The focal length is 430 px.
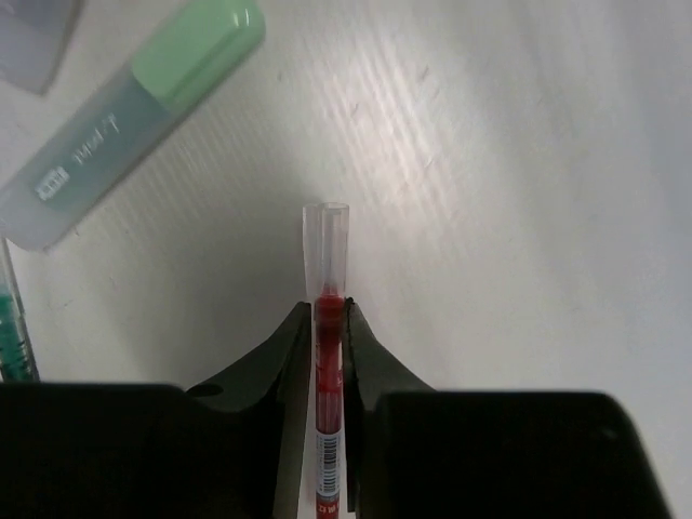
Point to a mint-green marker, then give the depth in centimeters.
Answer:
[130, 119], 14.0 centimeters

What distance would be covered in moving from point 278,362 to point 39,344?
0.439 feet

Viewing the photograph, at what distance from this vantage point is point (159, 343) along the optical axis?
0.172 meters

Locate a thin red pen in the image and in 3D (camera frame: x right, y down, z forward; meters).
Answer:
(328, 325), at (-0.006, 0.019, 0.134)

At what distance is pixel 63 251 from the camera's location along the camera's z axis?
16.1 centimetres

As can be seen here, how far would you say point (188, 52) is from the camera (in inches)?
5.40

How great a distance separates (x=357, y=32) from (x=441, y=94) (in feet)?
0.125

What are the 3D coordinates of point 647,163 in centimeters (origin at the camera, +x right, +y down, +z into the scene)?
(12.4, -4.2, 17.2)

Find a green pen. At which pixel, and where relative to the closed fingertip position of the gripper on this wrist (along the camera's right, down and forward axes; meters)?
(11, 325), offset (-0.123, 0.007, 0.012)

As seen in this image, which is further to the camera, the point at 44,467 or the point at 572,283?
the point at 572,283

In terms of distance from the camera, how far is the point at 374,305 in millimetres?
176

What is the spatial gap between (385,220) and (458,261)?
0.036 metres

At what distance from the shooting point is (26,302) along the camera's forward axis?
0.539 ft

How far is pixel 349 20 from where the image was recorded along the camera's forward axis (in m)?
0.151

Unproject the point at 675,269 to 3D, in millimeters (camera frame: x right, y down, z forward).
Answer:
(145, 2, 184)

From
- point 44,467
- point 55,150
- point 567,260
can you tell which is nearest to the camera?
point 44,467

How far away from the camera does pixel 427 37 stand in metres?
0.154

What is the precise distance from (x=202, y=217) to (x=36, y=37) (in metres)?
0.077

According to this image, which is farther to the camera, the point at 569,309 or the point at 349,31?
the point at 569,309

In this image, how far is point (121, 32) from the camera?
14.6 centimetres
